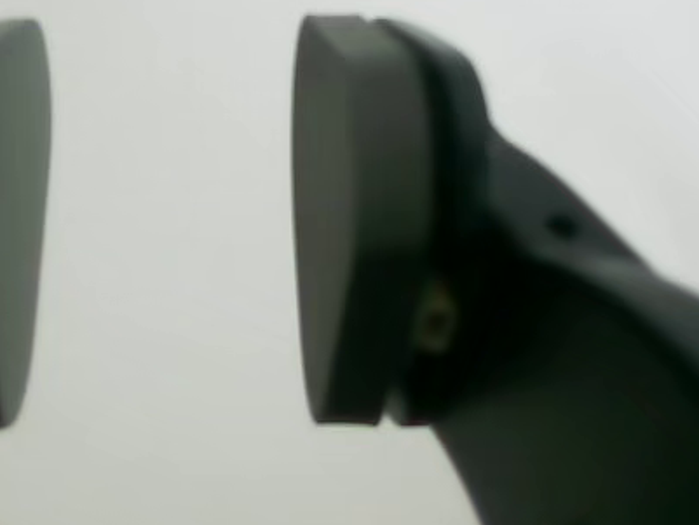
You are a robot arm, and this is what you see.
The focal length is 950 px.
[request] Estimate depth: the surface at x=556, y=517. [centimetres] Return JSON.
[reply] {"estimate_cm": 8.4}
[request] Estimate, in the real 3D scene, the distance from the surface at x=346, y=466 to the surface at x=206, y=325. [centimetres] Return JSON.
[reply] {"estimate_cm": 4.1}
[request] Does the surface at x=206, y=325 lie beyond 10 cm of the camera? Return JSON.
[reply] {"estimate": true}
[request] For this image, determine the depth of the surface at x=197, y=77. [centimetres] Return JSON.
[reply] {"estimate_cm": 19.9}
